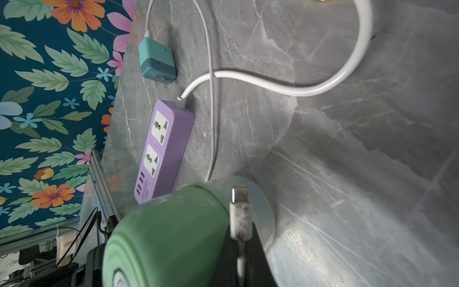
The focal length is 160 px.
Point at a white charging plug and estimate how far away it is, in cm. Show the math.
Position in the image: (239, 206)
Edge pixels: (230, 236), (251, 236)
Apparent span = 251 - 230 = 21 px
Real span ≈ 1.0 cm
Depth = focal length · real span / apparent span = 160 · 1.0 / 21 = 7.6 cm
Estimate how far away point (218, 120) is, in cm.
19.6
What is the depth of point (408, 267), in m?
0.102
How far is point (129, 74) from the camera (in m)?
0.338
